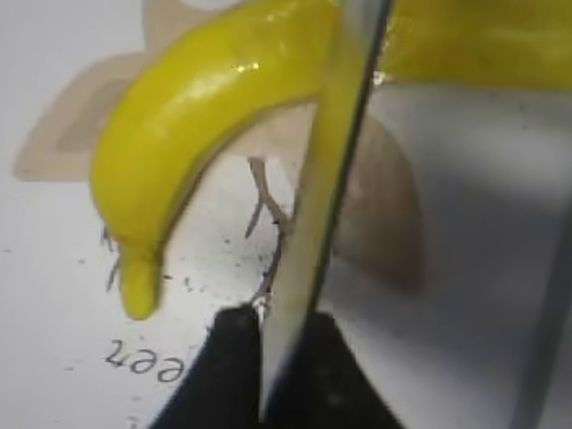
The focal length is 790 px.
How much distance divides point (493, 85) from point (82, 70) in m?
0.134

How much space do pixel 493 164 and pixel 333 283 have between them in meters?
0.063

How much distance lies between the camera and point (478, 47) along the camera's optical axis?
0.221 metres

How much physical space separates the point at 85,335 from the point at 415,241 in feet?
0.373

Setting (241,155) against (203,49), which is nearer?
(203,49)

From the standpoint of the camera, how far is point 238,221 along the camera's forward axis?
261mm

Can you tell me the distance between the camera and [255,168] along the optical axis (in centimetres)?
25.9

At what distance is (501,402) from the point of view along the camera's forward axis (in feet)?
0.838

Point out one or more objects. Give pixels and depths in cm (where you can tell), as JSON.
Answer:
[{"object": "blade", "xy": [345, 124]}, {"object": "banana", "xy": [225, 75], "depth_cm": 22.6}]

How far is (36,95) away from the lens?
0.268 metres

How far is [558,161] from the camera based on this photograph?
9.82 inches

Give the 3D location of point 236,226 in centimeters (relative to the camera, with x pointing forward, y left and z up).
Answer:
(26.1, 1.6, -0.4)

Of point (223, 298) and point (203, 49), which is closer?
point (203, 49)

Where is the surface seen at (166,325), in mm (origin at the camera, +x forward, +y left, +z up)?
(265, 40, -37)

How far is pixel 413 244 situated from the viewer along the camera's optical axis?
10.05 inches

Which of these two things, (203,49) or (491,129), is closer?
(203,49)

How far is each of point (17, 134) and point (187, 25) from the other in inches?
2.74

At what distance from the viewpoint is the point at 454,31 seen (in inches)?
8.68
